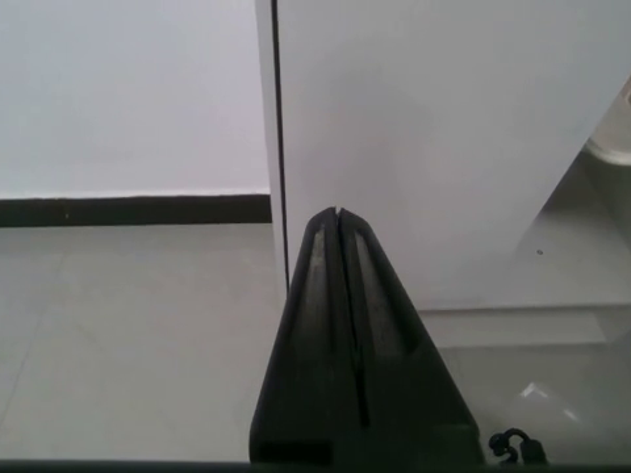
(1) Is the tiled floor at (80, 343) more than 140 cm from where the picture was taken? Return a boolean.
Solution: false
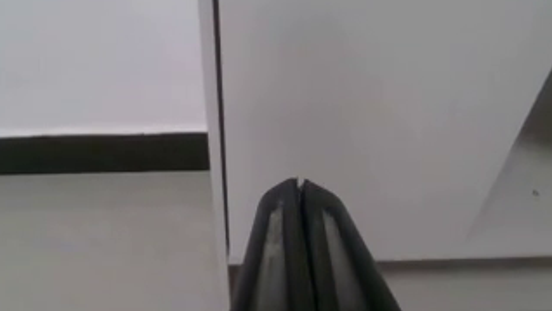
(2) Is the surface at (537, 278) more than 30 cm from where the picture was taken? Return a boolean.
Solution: true
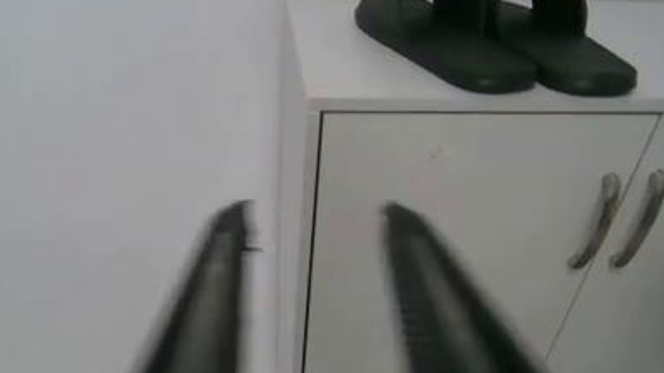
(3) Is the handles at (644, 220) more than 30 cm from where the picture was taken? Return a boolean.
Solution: true
